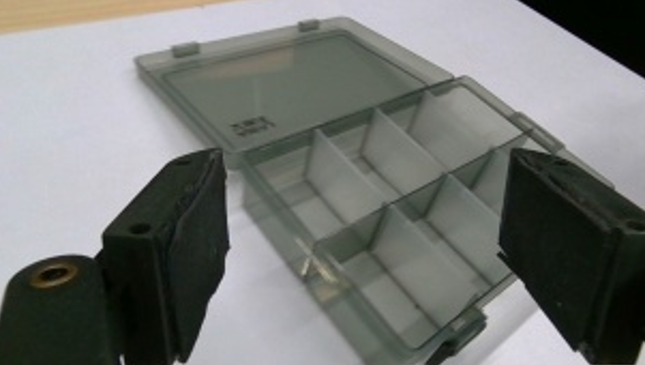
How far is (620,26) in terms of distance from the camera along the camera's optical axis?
31.21 inches

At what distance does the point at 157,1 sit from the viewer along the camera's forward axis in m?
0.443

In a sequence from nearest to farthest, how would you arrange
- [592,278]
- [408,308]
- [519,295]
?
[592,278]
[408,308]
[519,295]

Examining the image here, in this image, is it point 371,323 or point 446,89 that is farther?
point 446,89

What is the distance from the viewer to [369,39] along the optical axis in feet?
1.398

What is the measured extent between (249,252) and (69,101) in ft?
0.526

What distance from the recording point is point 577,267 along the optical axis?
7.9 centimetres

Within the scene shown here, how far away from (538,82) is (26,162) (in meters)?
0.429

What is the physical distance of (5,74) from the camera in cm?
30.9

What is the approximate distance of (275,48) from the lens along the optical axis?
1.258ft

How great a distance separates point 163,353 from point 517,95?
0.418 metres

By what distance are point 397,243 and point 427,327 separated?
46mm

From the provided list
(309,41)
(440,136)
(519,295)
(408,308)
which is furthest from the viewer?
(309,41)

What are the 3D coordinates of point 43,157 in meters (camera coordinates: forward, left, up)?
(0.269, 0.159, 0.014)

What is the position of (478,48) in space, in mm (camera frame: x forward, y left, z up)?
(471, -160, 137)

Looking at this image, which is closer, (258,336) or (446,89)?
(258,336)

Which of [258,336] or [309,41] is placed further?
[309,41]

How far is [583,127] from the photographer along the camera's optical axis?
0.409 m

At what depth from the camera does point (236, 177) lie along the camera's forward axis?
286 mm

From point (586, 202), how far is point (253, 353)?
175 mm

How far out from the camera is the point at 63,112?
0.296m

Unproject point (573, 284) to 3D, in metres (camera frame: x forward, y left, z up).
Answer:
(0.081, -0.044, -0.018)

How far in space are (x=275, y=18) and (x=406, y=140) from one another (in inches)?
8.36
